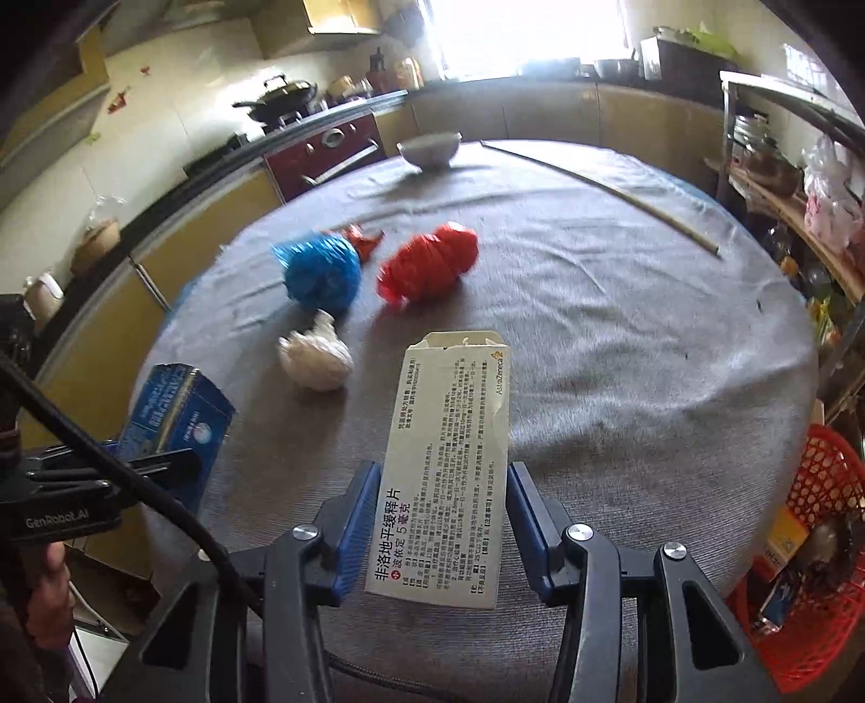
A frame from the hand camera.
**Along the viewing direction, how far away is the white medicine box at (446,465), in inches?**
4.5 inches.

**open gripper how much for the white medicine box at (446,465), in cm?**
4.4 centimetres.

